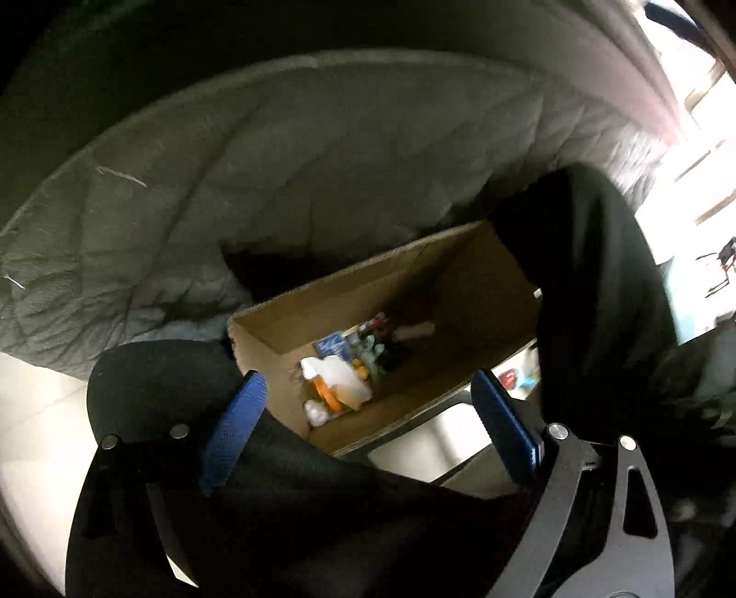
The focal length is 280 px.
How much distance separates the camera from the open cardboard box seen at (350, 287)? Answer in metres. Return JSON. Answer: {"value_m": 0.368}
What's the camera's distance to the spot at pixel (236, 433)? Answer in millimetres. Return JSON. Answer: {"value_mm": 86}
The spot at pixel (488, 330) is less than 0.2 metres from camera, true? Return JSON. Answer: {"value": false}
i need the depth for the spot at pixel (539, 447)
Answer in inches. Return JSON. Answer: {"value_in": 2.5}
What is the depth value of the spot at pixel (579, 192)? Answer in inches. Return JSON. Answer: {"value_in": 8.9}
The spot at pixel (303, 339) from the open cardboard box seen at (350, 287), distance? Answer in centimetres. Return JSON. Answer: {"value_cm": 18.4}
